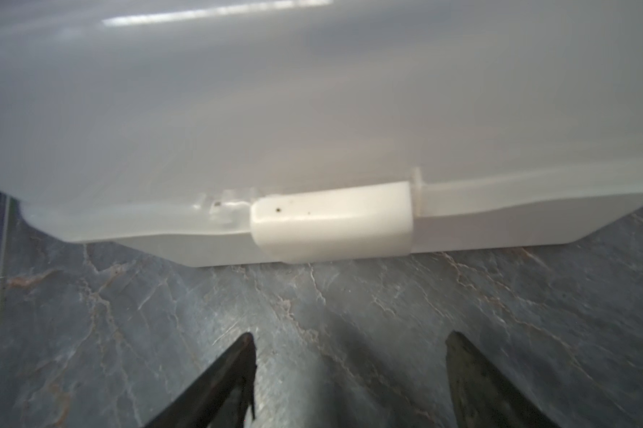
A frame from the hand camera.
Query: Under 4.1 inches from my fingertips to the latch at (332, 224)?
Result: Yes.
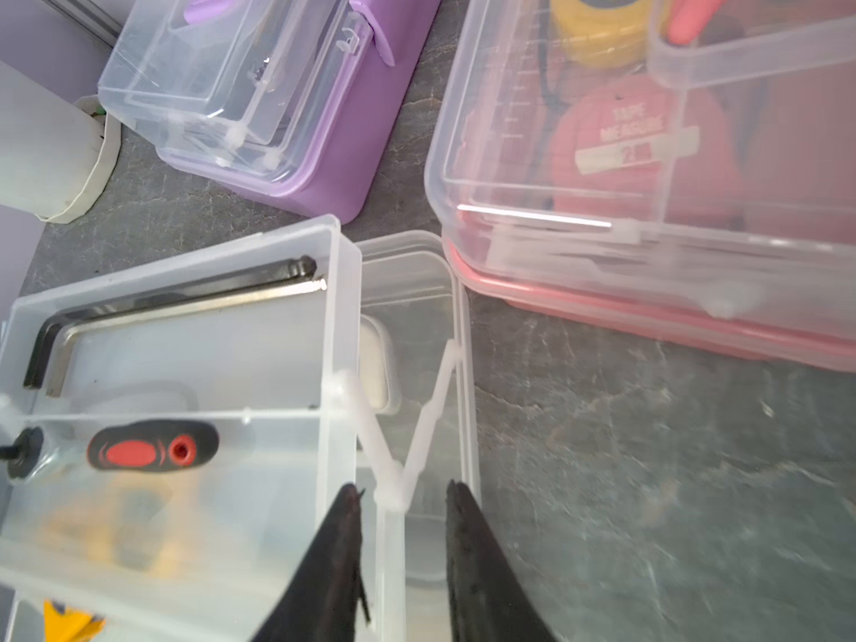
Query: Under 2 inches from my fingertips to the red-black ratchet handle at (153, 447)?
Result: No.
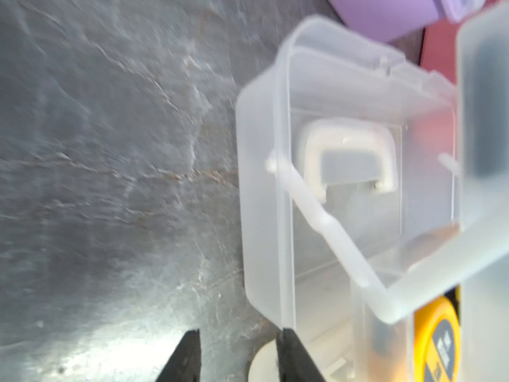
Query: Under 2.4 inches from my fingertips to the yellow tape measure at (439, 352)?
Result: No.
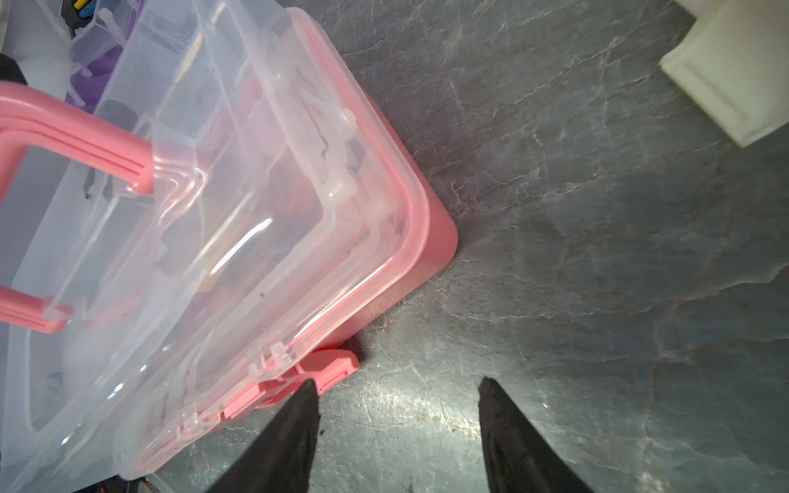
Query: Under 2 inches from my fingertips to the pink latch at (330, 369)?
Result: No.
